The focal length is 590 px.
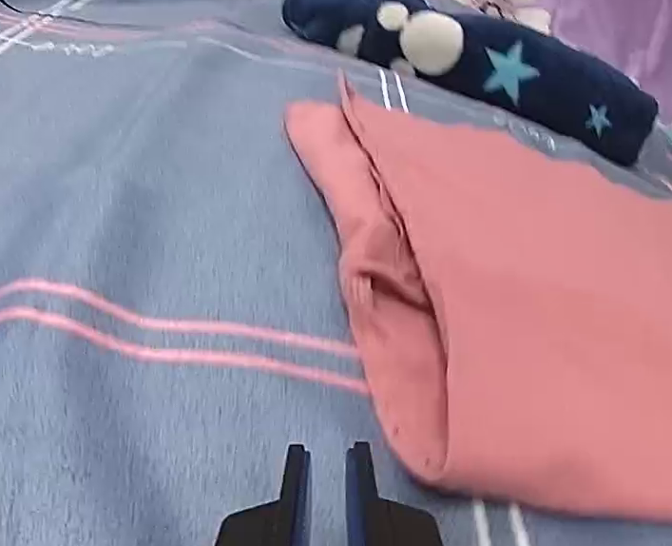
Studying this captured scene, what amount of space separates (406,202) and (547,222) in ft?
0.333

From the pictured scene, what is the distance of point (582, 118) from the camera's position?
50.3cm

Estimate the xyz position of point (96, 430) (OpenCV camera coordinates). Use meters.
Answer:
(-0.071, 0.046, 0.158)

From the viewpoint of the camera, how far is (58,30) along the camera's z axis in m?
0.426

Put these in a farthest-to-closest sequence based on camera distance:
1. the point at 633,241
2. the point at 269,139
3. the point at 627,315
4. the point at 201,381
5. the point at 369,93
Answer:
the point at 369,93
the point at 633,241
the point at 269,139
the point at 627,315
the point at 201,381

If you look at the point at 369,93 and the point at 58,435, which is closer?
the point at 58,435

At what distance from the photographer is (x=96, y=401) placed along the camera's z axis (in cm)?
16.5

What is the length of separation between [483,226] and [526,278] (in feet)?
0.127

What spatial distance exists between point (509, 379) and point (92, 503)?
157 millimetres

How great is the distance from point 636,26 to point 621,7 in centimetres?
5.5

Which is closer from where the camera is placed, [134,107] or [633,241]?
[134,107]

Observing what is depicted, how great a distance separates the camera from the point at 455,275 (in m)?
0.255

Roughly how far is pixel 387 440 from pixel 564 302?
130mm

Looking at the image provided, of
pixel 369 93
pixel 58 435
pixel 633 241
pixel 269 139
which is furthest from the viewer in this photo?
pixel 369 93

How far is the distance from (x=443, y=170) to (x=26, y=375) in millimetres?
249

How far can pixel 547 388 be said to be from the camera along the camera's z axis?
22.1cm

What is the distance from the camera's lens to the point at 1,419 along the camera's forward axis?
0.492 feet

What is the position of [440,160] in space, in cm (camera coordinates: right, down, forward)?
(6.2, -6.8, 34.4)

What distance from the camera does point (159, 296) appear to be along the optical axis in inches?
8.15

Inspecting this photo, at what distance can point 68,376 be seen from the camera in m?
0.169

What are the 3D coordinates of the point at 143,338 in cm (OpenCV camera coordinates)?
(-6.5, 2.2, 19.1)

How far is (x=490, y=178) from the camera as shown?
0.349 metres

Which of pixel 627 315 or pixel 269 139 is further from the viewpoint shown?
pixel 269 139
